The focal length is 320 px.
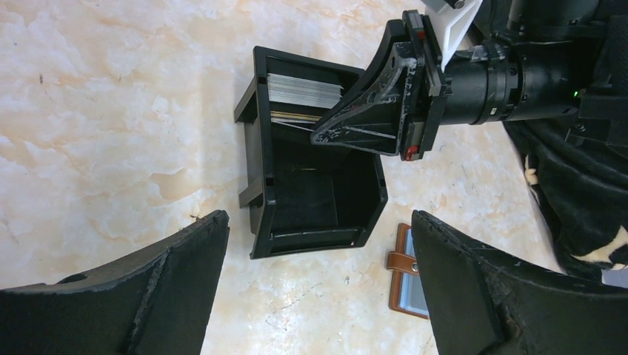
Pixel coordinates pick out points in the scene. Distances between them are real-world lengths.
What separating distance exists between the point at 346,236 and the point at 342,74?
16.5 centimetres

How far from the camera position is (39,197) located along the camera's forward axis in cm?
24.0

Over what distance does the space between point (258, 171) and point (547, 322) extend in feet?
0.749

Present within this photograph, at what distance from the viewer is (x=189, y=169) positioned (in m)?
0.299

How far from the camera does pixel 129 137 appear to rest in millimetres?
281

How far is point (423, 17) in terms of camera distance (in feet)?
0.735

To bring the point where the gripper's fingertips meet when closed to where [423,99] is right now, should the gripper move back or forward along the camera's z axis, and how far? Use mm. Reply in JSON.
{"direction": "forward", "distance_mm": 81}

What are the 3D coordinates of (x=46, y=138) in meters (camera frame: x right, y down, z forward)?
(-0.218, -0.031, 0.252)

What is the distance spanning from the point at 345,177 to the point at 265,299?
14.8 centimetres

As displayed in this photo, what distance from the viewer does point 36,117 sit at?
253mm

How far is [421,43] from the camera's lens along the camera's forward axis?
0.209 m

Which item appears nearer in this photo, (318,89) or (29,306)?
(29,306)

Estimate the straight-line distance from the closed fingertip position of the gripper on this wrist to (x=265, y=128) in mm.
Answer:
133

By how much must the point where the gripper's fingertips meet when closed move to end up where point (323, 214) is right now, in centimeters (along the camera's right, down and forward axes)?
(0.5, 2.2, 20.4)

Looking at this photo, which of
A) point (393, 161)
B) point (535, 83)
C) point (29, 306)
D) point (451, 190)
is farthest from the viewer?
point (451, 190)

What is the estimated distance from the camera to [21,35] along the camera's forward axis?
264 mm

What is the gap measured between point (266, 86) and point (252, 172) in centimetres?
8.0

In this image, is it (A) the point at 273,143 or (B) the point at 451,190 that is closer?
(A) the point at 273,143

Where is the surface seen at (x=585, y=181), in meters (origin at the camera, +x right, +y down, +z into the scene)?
(0.430, 0.006, 0.510)

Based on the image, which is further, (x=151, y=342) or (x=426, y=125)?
(x=426, y=125)

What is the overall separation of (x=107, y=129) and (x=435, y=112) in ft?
0.888

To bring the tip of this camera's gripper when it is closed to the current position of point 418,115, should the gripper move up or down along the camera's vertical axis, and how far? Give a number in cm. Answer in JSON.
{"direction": "up", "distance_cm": 6.6}

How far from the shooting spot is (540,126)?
1.815 ft

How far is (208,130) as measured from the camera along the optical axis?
31.8 centimetres

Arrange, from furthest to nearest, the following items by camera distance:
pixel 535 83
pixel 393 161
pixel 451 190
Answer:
pixel 451 190 > pixel 393 161 > pixel 535 83

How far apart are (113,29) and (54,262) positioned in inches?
8.43

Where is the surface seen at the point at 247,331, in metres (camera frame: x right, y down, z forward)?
(-0.064, 0.138, 0.285)
